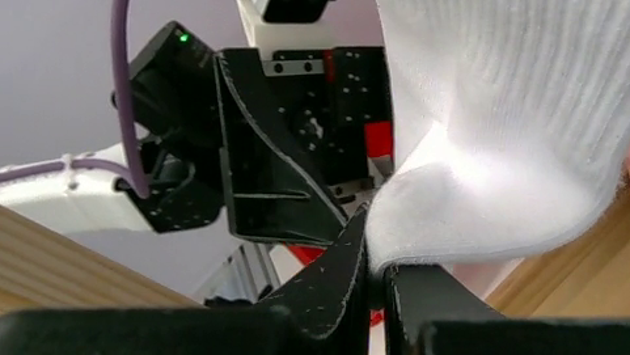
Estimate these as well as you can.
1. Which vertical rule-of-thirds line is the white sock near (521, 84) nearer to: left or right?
right
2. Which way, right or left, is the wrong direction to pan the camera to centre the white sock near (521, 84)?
left
